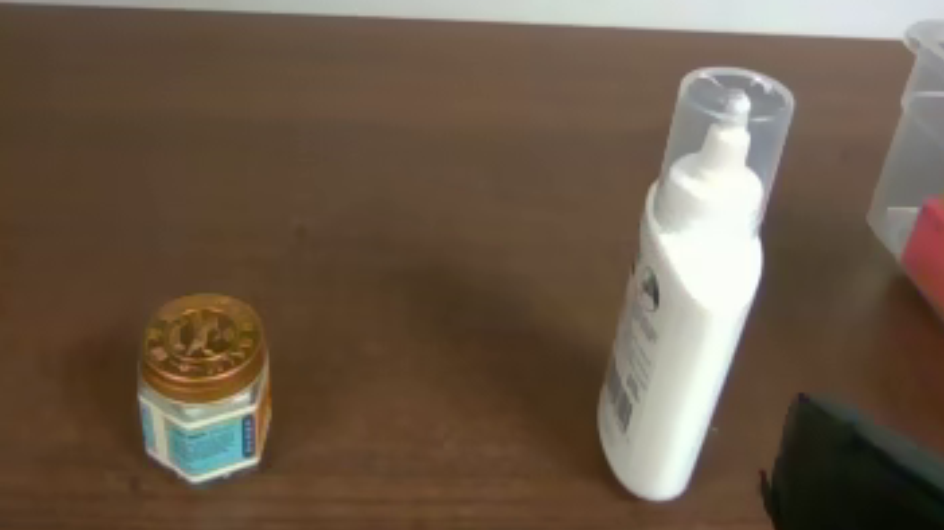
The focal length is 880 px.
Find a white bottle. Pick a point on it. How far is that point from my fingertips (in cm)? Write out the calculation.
Where the fingertips would meet: pixel (353, 446), depth ≈ 9.5 cm
White bottle: pixel (700, 256), depth ≈ 23.9 cm
Forward = object depth - fingertip depth = 23.9 - 9.5 = 14.4 cm
Right of the fingertips ≈ 9.4 cm
Down from the fingertips ≈ -0.1 cm
Straight-line distance = √(forward² + right² + down²) = √(14.4² + 9.4² + (-0.1)²) = 17.2 cm
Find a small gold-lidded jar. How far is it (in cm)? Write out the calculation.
Location: (205, 402)
Edges: (198, 294), (209, 479)
Size in the image = √((209 - 198)² + (479 - 294)²) = 185 px
True size ≈ 6.0 cm
Depth = focal length × true size / size in the image = 880 × 6.0 / 185 = 28.5 cm
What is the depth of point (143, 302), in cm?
36.6
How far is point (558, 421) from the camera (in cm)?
31.6
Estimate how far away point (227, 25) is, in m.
0.618
